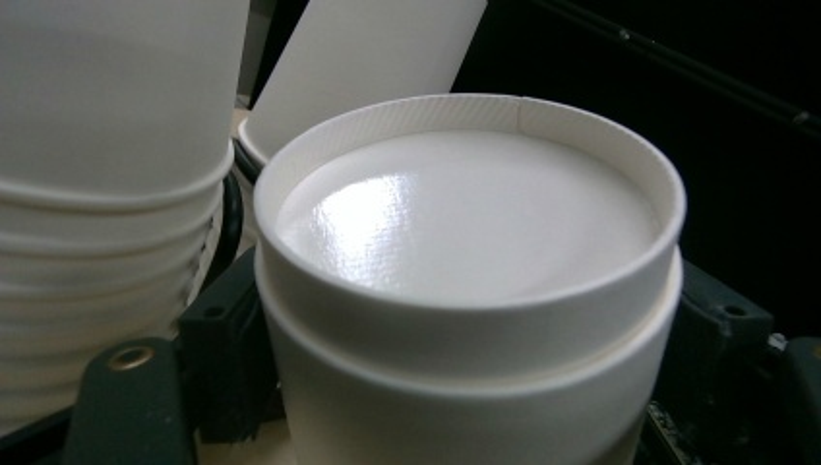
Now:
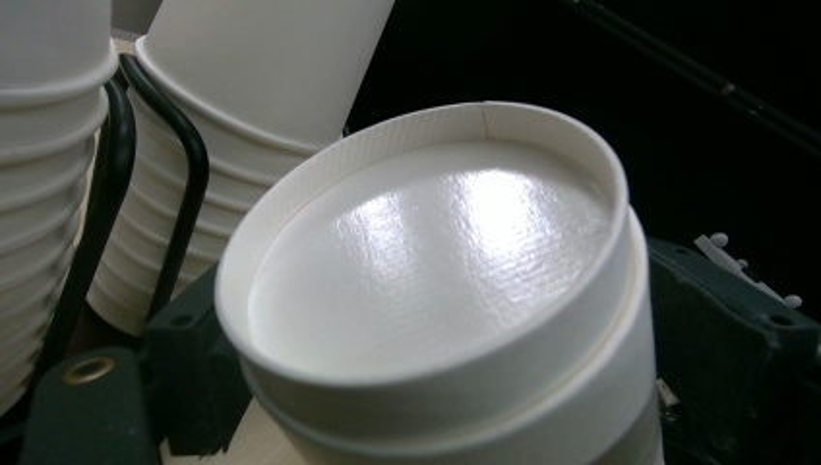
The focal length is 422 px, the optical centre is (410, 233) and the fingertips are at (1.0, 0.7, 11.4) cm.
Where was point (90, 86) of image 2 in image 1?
[214, 182]
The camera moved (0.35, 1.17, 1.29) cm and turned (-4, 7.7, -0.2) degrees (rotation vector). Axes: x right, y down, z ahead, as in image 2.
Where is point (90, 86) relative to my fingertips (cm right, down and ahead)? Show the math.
In image 1: (214, 182)
Lens distortion: small
Corrected for the turn = (214, 182) rotated by (4, -7.7, 0.2) degrees = (137, 146)
Parallax in y = 146 - 86 = 60 px
Pixels from centre = 146 - 233 = -87 px
Depth = (focal length * move down - pixels from centre * move ahead) / parallax = (422 * 1.17 - (-87) * 1.29) / 60 = (493.74 - (-112.23)) / 60 = 605.97 / 60 = 10.1 cm
Right of the camera ≈ -7.8 cm
Down from the camera ≈ -3.6 cm
From the fingertips = (right, down, depth) - fingertips = (-7.8, -3.6, 10.1) - (1.0, 0.7, 11.4) = (-8.8, -4.3, -1.3) cm
If I closed now, would that point be between the fingertips? no
